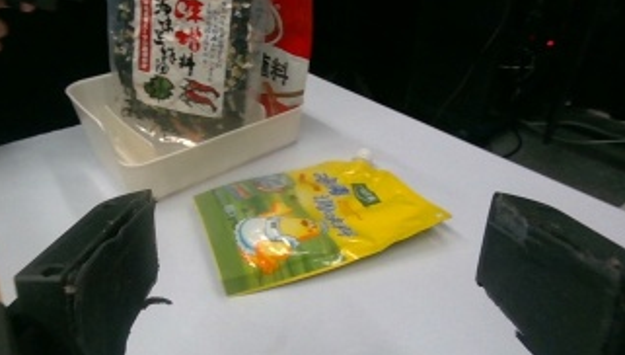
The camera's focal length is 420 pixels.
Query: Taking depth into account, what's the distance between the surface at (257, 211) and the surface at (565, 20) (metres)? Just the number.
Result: 1.93
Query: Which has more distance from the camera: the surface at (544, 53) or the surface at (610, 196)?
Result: surface at (544, 53)
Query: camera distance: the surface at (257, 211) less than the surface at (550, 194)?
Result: yes
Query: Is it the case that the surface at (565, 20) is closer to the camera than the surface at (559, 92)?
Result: no
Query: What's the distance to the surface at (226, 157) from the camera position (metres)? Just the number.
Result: 0.44
